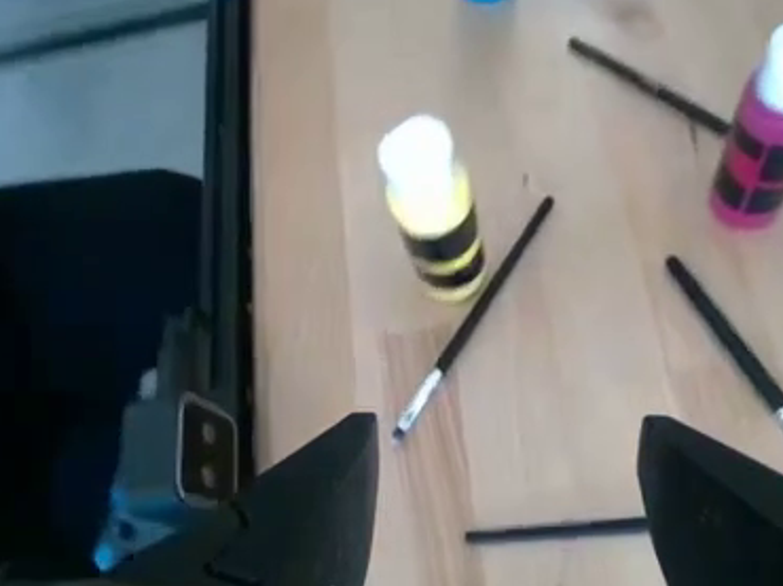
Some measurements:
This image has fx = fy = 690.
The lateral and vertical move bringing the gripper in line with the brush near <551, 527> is 3.0 cm to the right and 12.1 cm down.
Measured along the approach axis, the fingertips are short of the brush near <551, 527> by 14.1 cm.
